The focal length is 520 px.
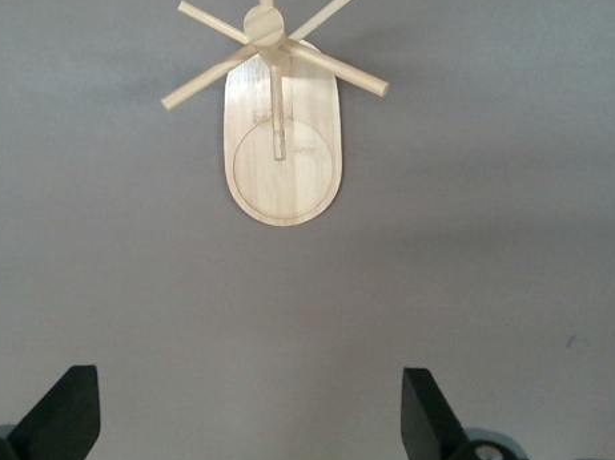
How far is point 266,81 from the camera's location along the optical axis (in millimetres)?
582

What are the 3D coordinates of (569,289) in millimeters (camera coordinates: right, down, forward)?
(323, 73, 656)

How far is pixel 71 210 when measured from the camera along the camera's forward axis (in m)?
0.62

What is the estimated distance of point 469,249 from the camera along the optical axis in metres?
0.64

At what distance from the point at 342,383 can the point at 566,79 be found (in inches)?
18.03

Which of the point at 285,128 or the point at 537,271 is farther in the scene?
the point at 537,271

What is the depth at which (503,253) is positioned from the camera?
0.64 metres

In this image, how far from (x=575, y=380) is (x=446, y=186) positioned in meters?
0.31

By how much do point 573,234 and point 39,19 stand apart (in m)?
0.68

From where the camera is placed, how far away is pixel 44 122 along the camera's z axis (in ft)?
1.96

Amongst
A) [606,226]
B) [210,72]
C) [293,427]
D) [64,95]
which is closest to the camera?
[210,72]

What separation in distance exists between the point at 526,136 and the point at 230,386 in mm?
480

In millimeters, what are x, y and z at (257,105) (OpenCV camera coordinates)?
(-58, -144, 588)

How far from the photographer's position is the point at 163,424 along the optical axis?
0.69m

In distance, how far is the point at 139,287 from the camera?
2.117 ft

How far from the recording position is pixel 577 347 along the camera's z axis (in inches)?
26.54

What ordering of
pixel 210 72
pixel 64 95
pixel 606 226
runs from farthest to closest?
1. pixel 606 226
2. pixel 64 95
3. pixel 210 72

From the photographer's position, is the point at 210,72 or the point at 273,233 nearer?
the point at 210,72

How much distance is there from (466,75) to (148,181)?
15.57 inches

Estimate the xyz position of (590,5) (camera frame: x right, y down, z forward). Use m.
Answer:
(0.318, -0.253, 0.580)

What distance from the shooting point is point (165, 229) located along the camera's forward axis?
2.063 ft

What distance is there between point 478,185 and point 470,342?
0.20 meters
